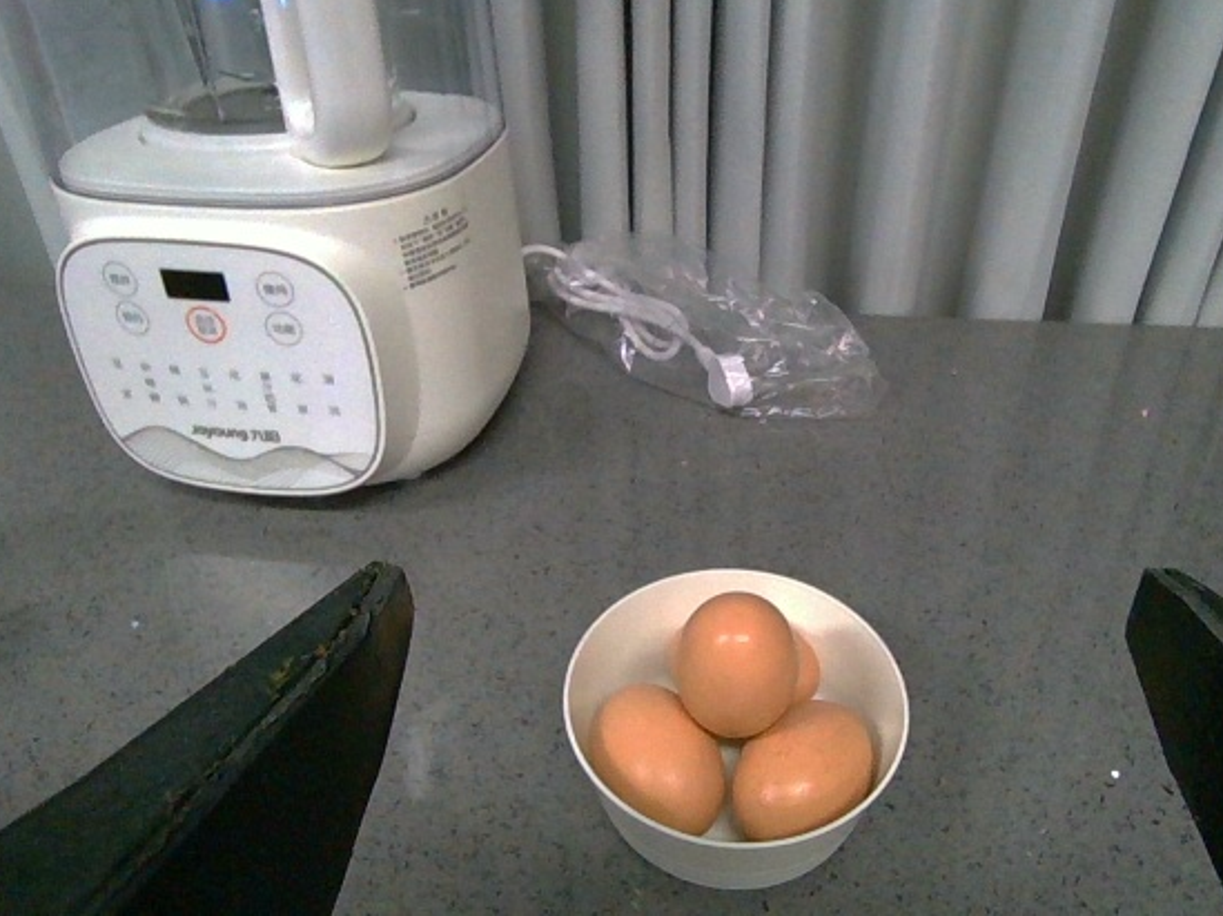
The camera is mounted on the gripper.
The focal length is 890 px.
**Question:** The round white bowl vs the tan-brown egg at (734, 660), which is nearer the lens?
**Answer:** the tan-brown egg

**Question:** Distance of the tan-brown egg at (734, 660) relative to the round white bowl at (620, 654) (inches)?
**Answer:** 2.8 inches

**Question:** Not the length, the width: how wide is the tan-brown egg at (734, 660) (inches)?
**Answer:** 1.6 inches

